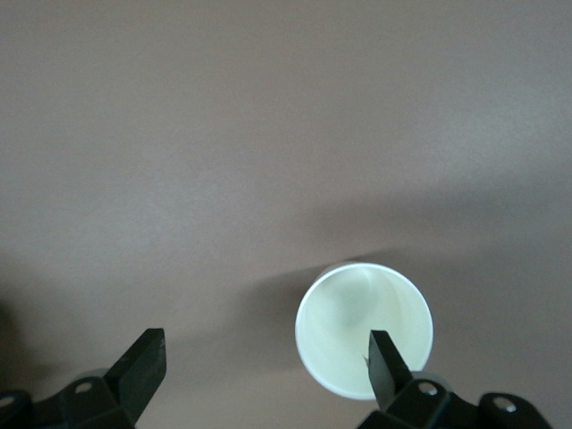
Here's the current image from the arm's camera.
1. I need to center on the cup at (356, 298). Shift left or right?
right
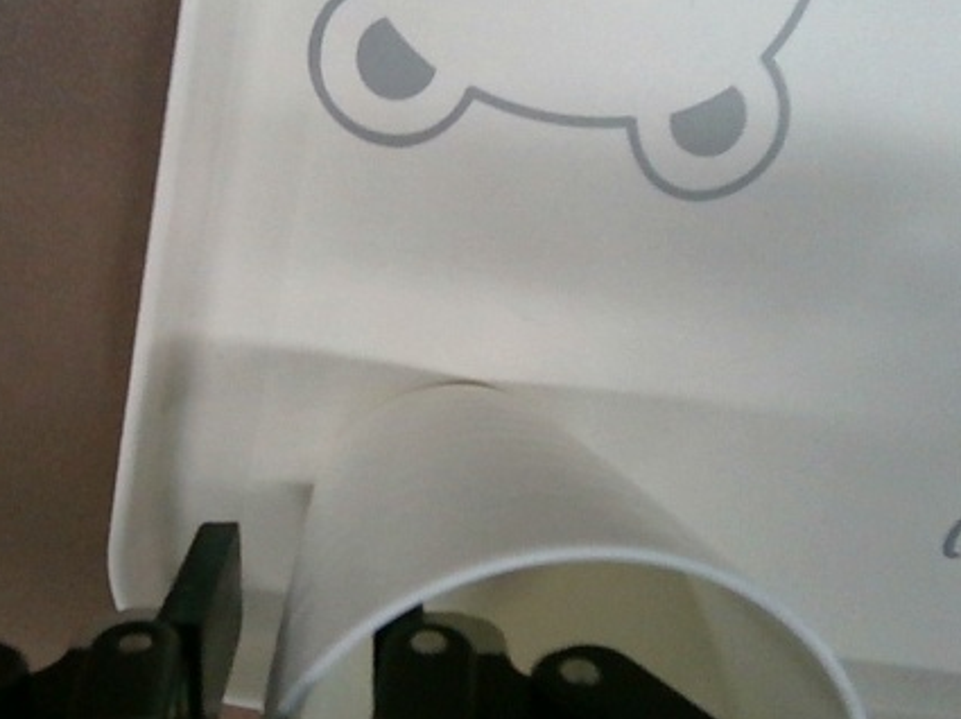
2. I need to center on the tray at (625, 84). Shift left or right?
right
